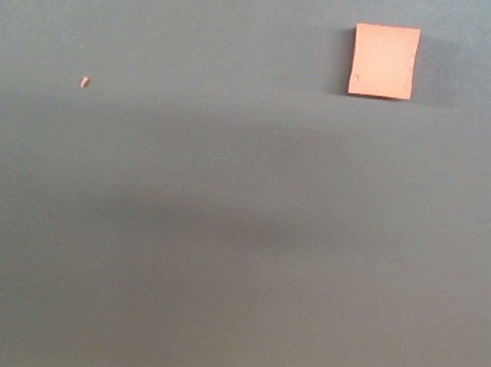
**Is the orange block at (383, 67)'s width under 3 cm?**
No

